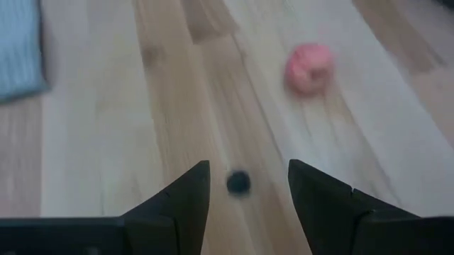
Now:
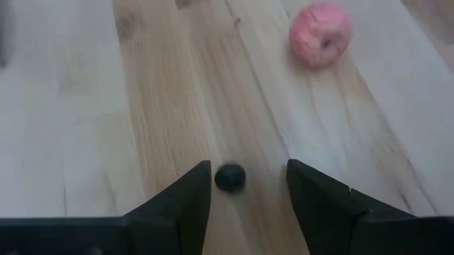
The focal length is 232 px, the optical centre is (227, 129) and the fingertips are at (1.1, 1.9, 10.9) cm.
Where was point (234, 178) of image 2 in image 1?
[241, 182]
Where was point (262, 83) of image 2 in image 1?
[263, 106]
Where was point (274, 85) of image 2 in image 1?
[273, 108]
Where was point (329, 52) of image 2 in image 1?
[317, 82]
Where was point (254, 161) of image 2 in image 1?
[256, 167]
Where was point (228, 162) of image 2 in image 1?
[235, 168]
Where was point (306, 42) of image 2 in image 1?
[298, 74]
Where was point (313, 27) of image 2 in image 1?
[303, 62]
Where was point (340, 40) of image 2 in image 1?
[325, 73]
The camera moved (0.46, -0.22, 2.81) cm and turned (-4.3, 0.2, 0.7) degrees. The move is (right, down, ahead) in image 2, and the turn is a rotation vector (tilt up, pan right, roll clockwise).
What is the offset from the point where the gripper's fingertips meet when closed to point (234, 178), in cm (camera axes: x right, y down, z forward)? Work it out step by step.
Same point in image 1: (241, 182)
Lens distortion: small
Without the rotation = (241, 182) rotated by (4.3, -0.2, -0.7) degrees = (241, 164)
Parallax in y = 164 - 178 = -14 px
Pixels from centre = 164 - 129 = 35 px
Depth = (focal length × move down - pixels from centre × move ahead) / parallax = (232 × (-0.22) - 35 × 2.81) / (-14) = (-51.04 - 98.35) / (-14) = -149.39 / (-14) = 10.7 cm
Right of the camera = (x - centre x) × depth / focal length = (234 - 227) × 10.7 / 232 = 0.3 cm
Down from the camera = (y - centre y) × depth / focal length = (178 - 129) × 10.7 / 232 = 2.3 cm
From the fingertips = (right, down, depth) - fingertips = (0.3, 2.3, 10.7) - (1.1, 1.9, 10.9) = (-0.8, 0.4, -0.2) cm
If I closed now, would that point be between the fingertips? yes
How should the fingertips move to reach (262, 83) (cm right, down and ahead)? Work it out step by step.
Same point in image 1: (263, 106)
Lens distortion: small
Without the rotation = (263, 106) rotated by (4.3, -0.2, -0.7) degrees = (262, 88)
Parallax in y = 88 - 83 = 5 px, too small to triangulate
Estimated depth ≈ 13.1 cm
Right of the camera = (x - centre x) × depth / focal length = (262 - 227) × 13.1 / 232 = 2.0 cm
Down from the camera = (y - centre y) × depth / focal length = (83 - 129) × 13.1 / 232 = -2.6 cm
From the fingertips = (right, down, depth) - fingertips = (2.0, -2.6, 13.1) - (1.1, 1.9, 10.9) = (0.9, -4.5, 2.2) cm
If I closed now, would that point be between the fingertips? no
